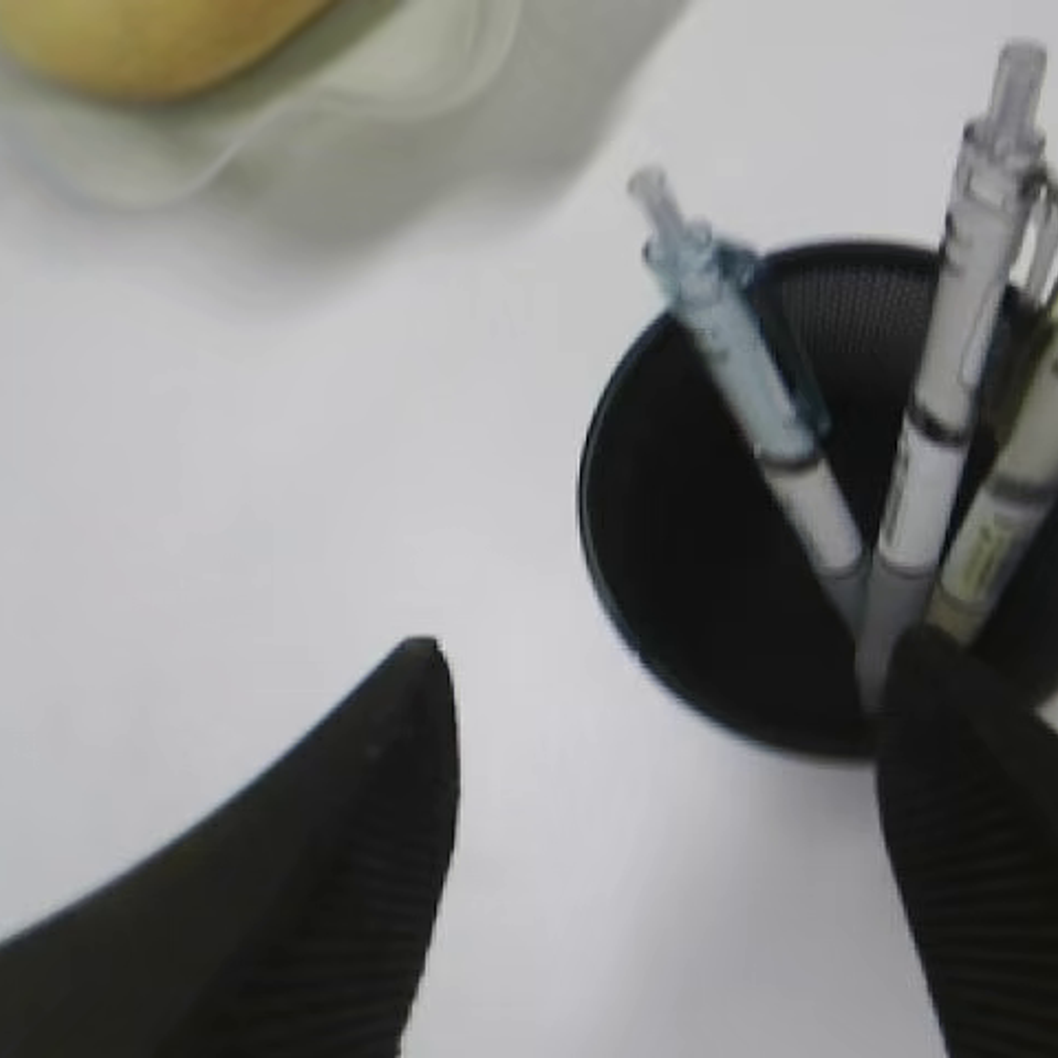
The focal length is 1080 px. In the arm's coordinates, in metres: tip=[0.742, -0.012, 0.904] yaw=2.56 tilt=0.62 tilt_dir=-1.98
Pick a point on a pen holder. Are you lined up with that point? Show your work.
Pen holder: pixel (708, 589)
Going straight down, the gripper lands at: (696, 708)
Error right in the picture ≈ -0.004 m
Error up in the picture ≈ 0.024 m
Picture right, in the arm's axes = (cos(yaw), sin(yaw)) = (cos(2.56), sin(2.56)) = (-0.836, 0.549)
Picture up, in the arm's axes = (-sin(yaw), cos(yaw)) = (-0.549, -0.836)
Move = error right * picture right + error up * picture up = -0.004 * (-0.836, 0.549) + 0.024 * (-0.549, -0.836) = (-0.010, -0.022) m
Target = tip + move = (0.742, -0.012) + (-0.010, -0.022) = (0.732, -0.034) m
Distance to move = sqrt((-0.010)^2 + (-0.022)^2) = 0.024 m
Lined up (within 0.02 m)? 0.024 >= 0.02, so no
